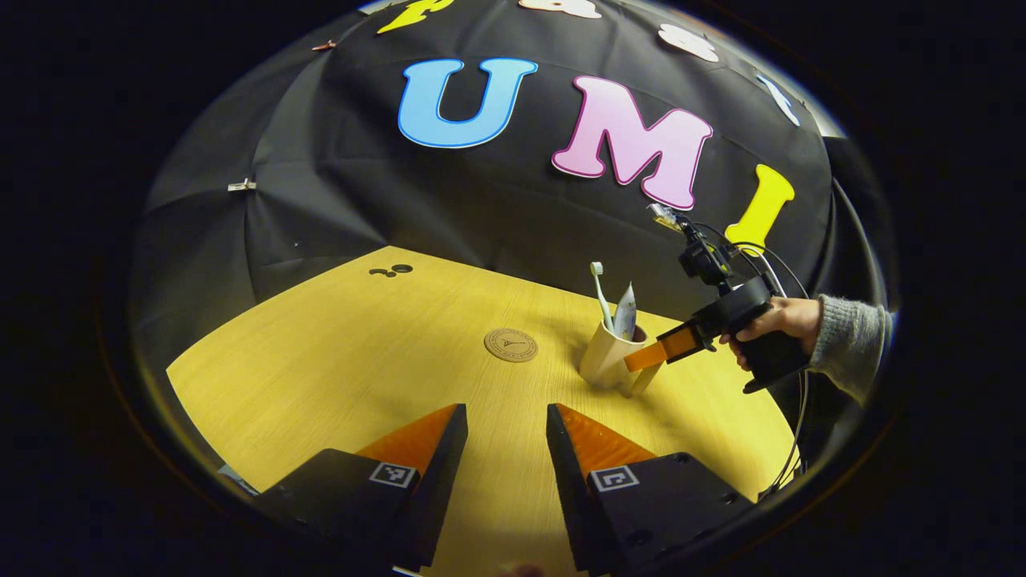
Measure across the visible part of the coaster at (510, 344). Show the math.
Actual size ≈ 9.4 cm
Edges: (484, 340), (538, 350)
Apparent size = √((538 − 484)² + (350 − 340)²) = 55 px
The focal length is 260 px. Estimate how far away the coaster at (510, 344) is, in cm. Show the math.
Depth = focal length × actual size / apparent size = 260 × 9.4 / 55 = 44.4 cm
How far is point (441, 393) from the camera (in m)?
0.296
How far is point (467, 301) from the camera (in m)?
0.543
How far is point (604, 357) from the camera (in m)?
0.347
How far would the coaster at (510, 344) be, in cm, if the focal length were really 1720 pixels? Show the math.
Depth = focal length × actual size / apparent size = 1720 × 9.4 / 55 = 294.0 cm
